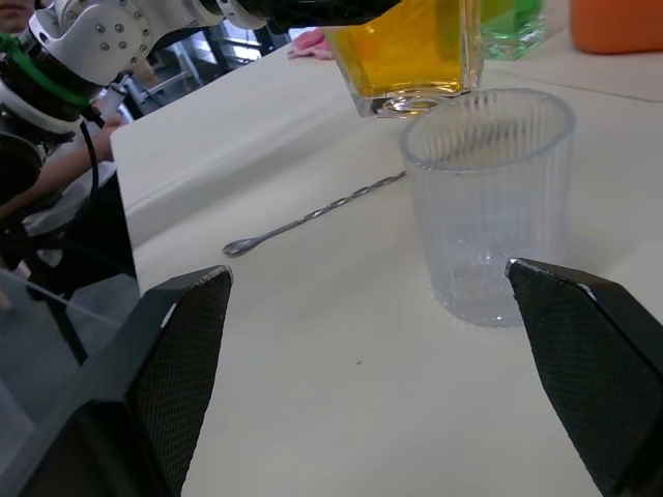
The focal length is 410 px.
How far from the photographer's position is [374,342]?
0.215 meters

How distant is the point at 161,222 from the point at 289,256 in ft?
0.549

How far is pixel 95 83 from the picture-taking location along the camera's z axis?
0.299 meters

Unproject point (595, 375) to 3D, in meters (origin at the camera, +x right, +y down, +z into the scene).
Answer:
(0.046, 0.023, 0.070)

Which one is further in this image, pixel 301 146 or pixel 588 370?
pixel 301 146

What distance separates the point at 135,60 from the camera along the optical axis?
30.3 centimetres

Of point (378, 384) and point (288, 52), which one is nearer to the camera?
point (378, 384)

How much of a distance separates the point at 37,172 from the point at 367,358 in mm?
302

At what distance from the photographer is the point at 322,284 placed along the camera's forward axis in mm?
258

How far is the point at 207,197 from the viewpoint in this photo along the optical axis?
1.306ft

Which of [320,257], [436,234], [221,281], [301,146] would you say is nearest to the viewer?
[221,281]

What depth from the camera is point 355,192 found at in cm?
32.5

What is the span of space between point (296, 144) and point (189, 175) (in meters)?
0.127

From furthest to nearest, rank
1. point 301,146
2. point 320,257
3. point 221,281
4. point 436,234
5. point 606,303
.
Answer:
1. point 301,146
2. point 320,257
3. point 436,234
4. point 221,281
5. point 606,303

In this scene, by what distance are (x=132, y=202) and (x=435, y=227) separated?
1.237ft

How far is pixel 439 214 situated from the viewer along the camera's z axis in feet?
0.556

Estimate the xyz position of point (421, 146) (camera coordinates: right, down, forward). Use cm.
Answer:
(4.2, -4.5, 18.8)

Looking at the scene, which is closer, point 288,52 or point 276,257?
point 276,257

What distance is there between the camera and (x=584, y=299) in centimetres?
7.2

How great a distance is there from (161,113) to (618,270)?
676 mm

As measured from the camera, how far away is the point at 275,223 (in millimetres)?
327

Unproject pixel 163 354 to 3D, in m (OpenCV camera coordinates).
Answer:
(-0.027, 0.017, 0.064)

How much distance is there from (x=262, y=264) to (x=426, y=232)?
5.54 inches
